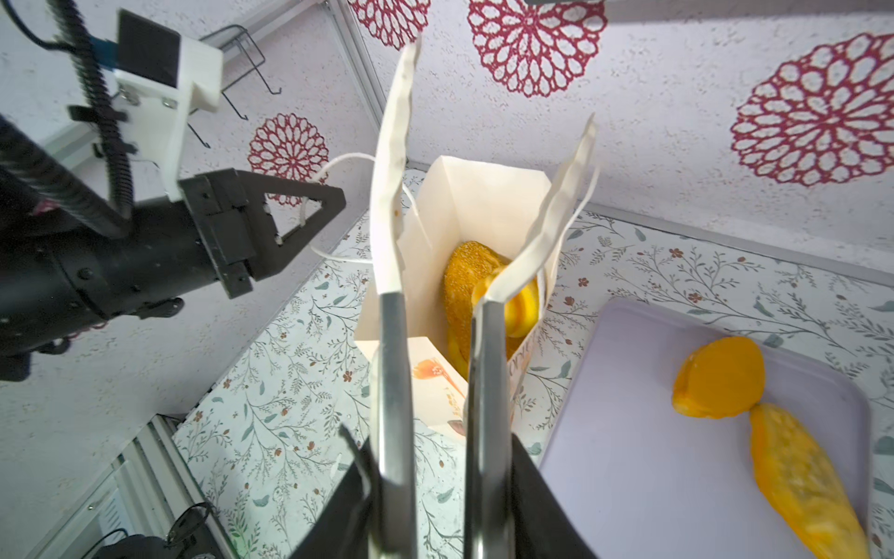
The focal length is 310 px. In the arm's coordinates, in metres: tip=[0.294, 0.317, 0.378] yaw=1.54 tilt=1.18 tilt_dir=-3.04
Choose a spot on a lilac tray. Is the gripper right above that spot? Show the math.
Lilac tray: pixel (647, 472)
Going straight down, the gripper lands at: (440, 451)
Gap right in the image: about 0.133 m
Gap up in the image: about 0.038 m, after correcting for the viewing angle (in raw pixels, the point is below the landing spot)
Image right, in the arm's axes = (cos(yaw), sin(yaw)) = (cos(1.54), sin(1.54)) = (0.031, 1.000)
Image up, in the arm's axes = (-sin(yaw), cos(yaw)) = (-1.000, 0.031)
Move = gap right * image right + gap up * image up = 0.133 * (0.031, 1.000) + 0.038 * (-1.000, 0.031) = (-0.034, 0.134) m
Goal = tip + move = (0.294, 0.317) + (-0.034, 0.134) = (0.260, 0.451) m
Length of the move = sqrt((-0.034)^2 + 0.134^2) = 0.138 m
Lined up (within 0.02 m)? 0.138 >= 0.02, so no
